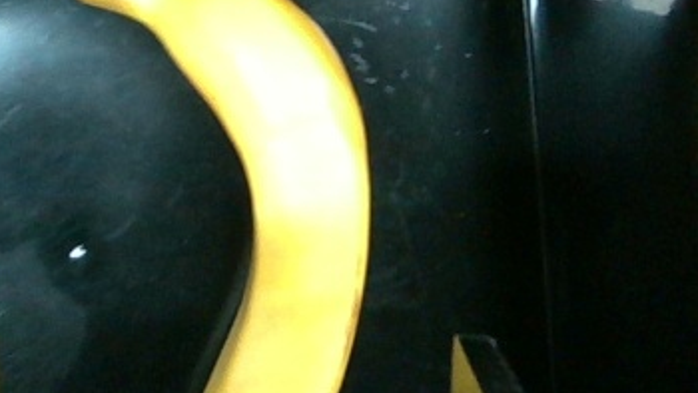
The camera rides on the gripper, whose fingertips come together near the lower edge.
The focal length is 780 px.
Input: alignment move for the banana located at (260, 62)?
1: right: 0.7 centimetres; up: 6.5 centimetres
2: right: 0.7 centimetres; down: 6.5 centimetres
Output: 1
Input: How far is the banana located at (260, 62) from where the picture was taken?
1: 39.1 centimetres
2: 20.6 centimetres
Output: 2
